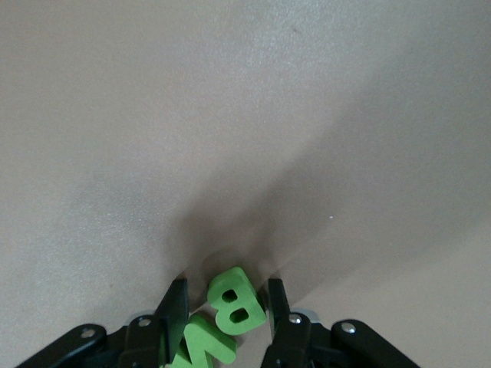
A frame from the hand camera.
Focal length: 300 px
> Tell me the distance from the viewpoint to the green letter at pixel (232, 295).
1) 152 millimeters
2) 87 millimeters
1
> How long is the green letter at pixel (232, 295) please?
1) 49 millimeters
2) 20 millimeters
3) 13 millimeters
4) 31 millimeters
4
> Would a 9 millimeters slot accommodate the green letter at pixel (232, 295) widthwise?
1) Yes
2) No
2
